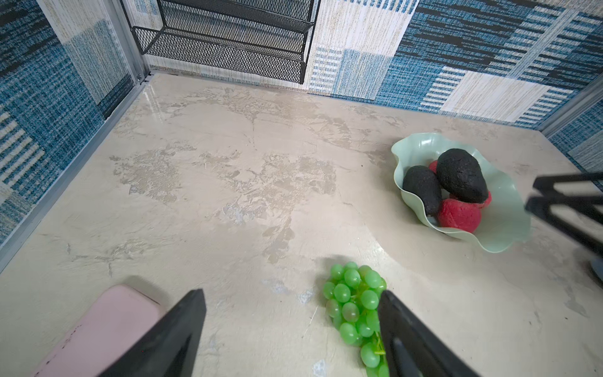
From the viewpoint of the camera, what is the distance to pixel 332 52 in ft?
1.733

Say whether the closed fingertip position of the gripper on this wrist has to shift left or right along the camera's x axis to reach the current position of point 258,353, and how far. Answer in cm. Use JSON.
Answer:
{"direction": "left", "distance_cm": 3.4}

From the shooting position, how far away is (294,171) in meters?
0.398

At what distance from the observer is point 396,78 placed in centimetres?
57.2

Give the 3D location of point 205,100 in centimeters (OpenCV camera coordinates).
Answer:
(-19.2, -17.4, 48.4)

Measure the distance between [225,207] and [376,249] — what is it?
9.58 inches

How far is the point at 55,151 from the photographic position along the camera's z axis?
366 mm

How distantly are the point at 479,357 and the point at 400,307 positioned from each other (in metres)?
0.313

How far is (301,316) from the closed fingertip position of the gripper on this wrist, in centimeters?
19.8

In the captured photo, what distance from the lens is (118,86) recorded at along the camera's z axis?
19.63 inches

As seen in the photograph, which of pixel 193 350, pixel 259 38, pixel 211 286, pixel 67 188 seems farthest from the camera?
pixel 259 38

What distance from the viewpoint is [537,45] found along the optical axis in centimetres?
51.1

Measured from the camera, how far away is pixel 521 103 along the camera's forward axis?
0.617 metres

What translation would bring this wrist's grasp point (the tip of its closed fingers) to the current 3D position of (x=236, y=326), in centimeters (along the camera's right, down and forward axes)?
(-6.2, 10.7, 15.2)

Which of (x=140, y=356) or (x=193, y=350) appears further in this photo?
(x=193, y=350)

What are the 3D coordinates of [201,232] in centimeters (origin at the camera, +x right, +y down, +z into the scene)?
(-12.8, 6.8, 30.4)

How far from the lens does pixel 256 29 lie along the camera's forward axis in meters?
0.485

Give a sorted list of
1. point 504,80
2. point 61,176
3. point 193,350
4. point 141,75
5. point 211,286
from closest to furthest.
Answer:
1. point 193,350
2. point 211,286
3. point 61,176
4. point 141,75
5. point 504,80

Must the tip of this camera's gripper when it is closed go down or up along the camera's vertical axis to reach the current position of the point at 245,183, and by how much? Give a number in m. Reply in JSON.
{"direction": "up", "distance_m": 0.048}

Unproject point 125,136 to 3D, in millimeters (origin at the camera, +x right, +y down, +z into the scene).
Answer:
(-302, -78, 388)

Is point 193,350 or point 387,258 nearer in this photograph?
point 193,350

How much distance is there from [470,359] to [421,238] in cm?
14.9

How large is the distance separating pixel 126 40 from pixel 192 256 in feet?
1.668

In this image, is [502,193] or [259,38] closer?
[502,193]

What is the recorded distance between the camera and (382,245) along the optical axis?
0.334m

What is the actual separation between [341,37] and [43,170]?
2.077ft

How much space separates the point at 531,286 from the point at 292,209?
1.285 feet
